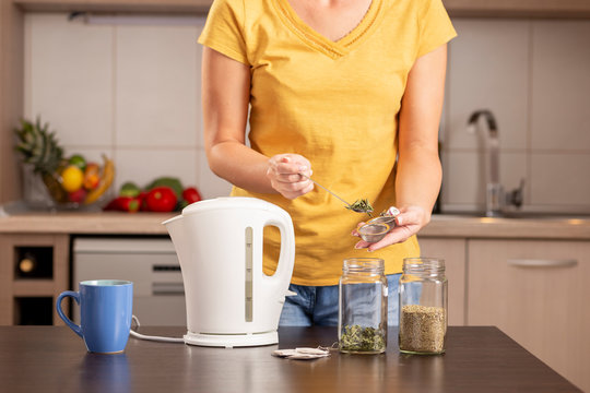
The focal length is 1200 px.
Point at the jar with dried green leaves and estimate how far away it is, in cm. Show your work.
Position in the image: (363, 307)
Edges: (362, 353), (364, 258)
Span in pixels = sqrt((364 - 362)**2 + (353 - 258)**2) = 95 px
True span ~ 13.5 cm
Distance = focal length * true span / span in pixels = 1200 * 13.5 / 95 = 170.5 cm
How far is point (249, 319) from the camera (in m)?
1.76
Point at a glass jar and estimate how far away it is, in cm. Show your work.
Position in the image: (423, 306)
Edges: (422, 354), (423, 258)
Span in pixels = sqrt((423 - 422)**2 + (354 - 258)**2) = 96 px
True span ~ 13.6 cm
Distance = focal length * true span / span in pixels = 1200 * 13.6 / 96 = 170.0 cm
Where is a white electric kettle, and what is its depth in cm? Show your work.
Position in the image: (232, 270)
Edges: (226, 198), (237, 345)
Span in pixels = sqrt((237 - 226)**2 + (345 - 198)**2) = 147 px
True span ~ 21.6 cm
Distance = focal length * true span / span in pixels = 1200 * 21.6 / 147 = 176.3 cm
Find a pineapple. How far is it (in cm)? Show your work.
Position in the image: (42, 154)
Edges: (26, 120), (63, 201)
Span in pixels = sqrt((63 - 26)**2 + (201 - 120)**2) = 89 px
True span ~ 25.9 cm
Distance = focal length * true span / span in pixels = 1200 * 25.9 / 89 = 349.2 cm
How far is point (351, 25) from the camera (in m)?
2.02
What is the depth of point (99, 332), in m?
1.70
